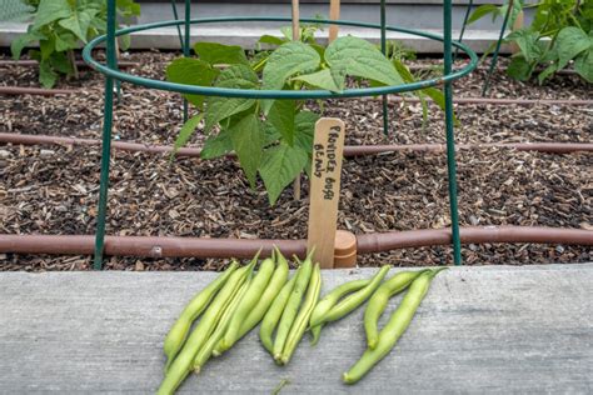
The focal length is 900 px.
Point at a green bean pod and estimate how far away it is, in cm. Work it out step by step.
Position in the image: (393, 328)
Endpoints: (352, 383), (443, 268)
Span in the image = √((443 - 352)² + (383 - 268)²) = 147 px
Actual span ≈ 13.7 cm
Distance = focal length × actual span / span in the image = 900 × 13.7 / 147 = 83.9 cm
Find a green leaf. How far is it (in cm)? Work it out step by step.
Position in the image: (362, 60)
Endpoints: (328, 46), (403, 81)
Span in the image = √((403 - 328)² + (81 - 46)²) = 83 px
Actual span ≈ 7.9 cm
Distance = focal length × actual span / span in the image = 900 × 7.9 / 83 = 85.7 cm
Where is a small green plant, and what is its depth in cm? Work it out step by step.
Position in the image: (277, 120)
Endpoints: (182, 128), (402, 63)
Span in the image = √((402 - 182)² + (128 - 63)²) = 229 px
Actual span ≈ 24.7 cm
Distance = focal length × actual span / span in the image = 900 × 24.7 / 229 = 97.1 cm
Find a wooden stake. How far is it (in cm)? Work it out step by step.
Position in the image: (325, 189)
Endpoints: (322, 266), (329, 118)
Span in the image = √((329 - 322)² + (266 - 118)²) = 148 px
Actual span ≈ 14.9 cm
Distance = focal length × actual span / span in the image = 900 × 14.9 / 148 = 90.6 cm
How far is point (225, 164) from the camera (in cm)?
123.3
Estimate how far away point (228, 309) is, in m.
0.844
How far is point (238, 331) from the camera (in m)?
0.821
